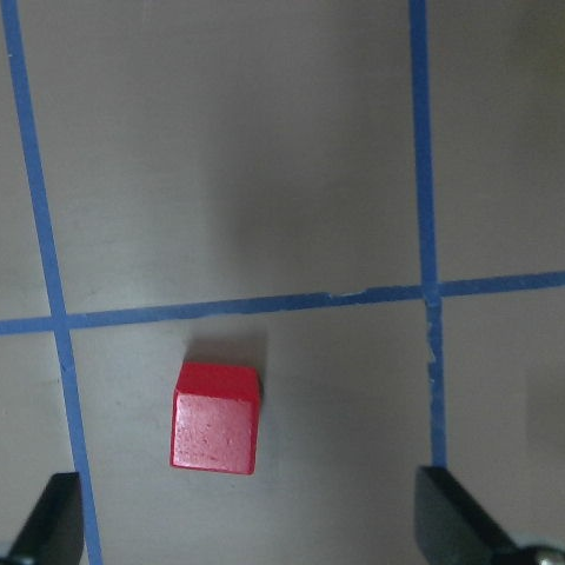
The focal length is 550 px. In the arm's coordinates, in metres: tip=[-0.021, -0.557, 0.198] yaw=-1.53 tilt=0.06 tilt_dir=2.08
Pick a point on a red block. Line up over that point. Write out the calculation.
Red block: at (215, 399)
Where the gripper would land: (239, 331)
Offset right in the image ≈ -0.014 m
Offset up in the image ≈ -0.027 m
Image right, in the arm's axes = (cos(yaw), sin(yaw)) = (cos(-1.53), sin(-1.53)) = (0.041, -0.999)
Image up, in the arm's axes = (-sin(yaw), cos(yaw)) = (0.999, 0.041)
Move = offset right * image right + offset up * image up = -0.014 * (0.041, -0.999) + (-0.027) * (0.999, 0.041) = (-0.028, 0.013) m
Target = tip + move = (-0.021, -0.557) + (-0.028, 0.013) = (-0.049, -0.544) m
Distance to move = sqrt((-0.028)^2 + 0.013^2) = 0.031 m
Lined up to begin with (within 0.02 m)? 0.031 >= 0.02, so no
